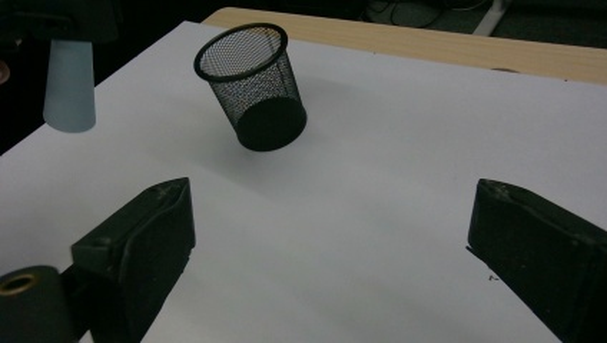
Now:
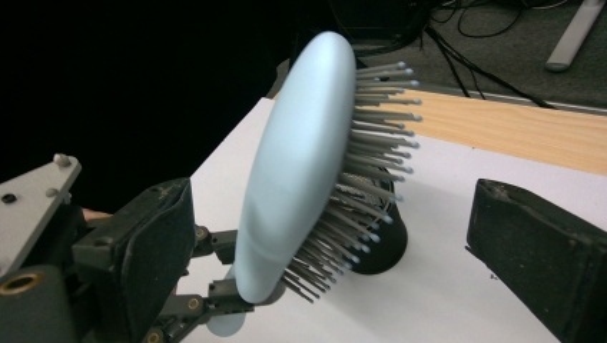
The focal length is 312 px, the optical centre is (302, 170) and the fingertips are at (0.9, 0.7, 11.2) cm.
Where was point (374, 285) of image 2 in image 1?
[267, 159]
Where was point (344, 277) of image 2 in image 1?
[235, 149]
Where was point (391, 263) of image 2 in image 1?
[286, 140]
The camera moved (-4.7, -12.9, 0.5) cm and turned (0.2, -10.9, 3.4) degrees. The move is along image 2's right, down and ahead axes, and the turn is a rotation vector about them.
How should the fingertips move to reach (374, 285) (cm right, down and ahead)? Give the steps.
Match in image 1: (267, 159)
Lens distortion: small
Corrected for the turn = (267, 159) rotated by (-0.2, 10.9, -3.4) degrees = (326, 160)
Disparity in y = 160 - 285 = -125 px
Pixels from centre = 160 - 170 = -10 px
Depth = (focal length * move down - pixels from centre * move ahead) / disparity = (312 * (-12.9) - (-10) * 0.5) / (-125) = (-4024.8 - (-5)) / (-125) = -4019.8 / (-125) = 32.2 cm
Right of the camera = (x - centre x) * depth / focal length = (374 - 302) * 32.2 / 312 = 7.4 cm
Down from the camera = (y - centre y) * depth / focal length = (285 - 170) * 32.2 / 312 = 11.9 cm
Offset = (right, down, depth) - fingertips = (7.4, 11.9, 32.2) - (0.9, 0.7, 11.2) = (6.5, 11.2, 21.0) cm
Between the fingers? no
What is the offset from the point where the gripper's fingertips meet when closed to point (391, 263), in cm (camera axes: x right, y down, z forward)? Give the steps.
Match in image 1: (286, 140)
Lens distortion: small
Corrected for the turn = (286, 140) rotated by (-0.2, 10.9, -3.4) degrees = (344, 140)
Disparity in y = 140 - 263 = -123 px
Pixels from centre = 140 - 170 = -30 px
Depth = (focal length * move down - pixels from centre * move ahead) / disparity = (312 * (-12.9) - (-30) * 0.5) / (-123) = (-4024.8 - (-15)) / (-123) = -4009.8 / (-123) = 32.6 cm
Right of the camera = (x - centre x) * depth / focal length = (391 - 302) * 32.6 / 312 = 9.3 cm
Down from the camera = (y - centre y) * depth / focal length = (263 - 170) * 32.6 / 312 = 9.7 cm
Offset = (right, down, depth) - fingertips = (9.3, 9.7, 32.6) - (0.9, 0.7, 11.2) = (8.4, 9.0, 21.4) cm
Between the fingers? no
